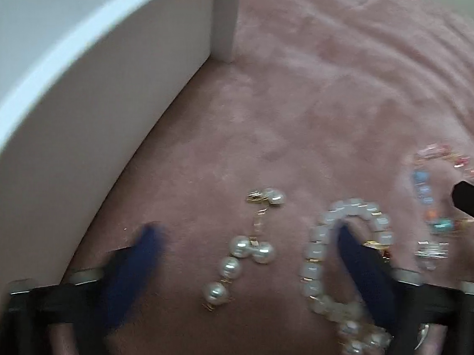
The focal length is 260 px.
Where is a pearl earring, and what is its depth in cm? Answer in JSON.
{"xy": [242, 245], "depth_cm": 12.5}
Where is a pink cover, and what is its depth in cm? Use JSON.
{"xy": [351, 71], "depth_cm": 19.7}
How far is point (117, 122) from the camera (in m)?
0.116
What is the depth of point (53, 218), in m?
0.089
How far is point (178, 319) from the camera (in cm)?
10.4
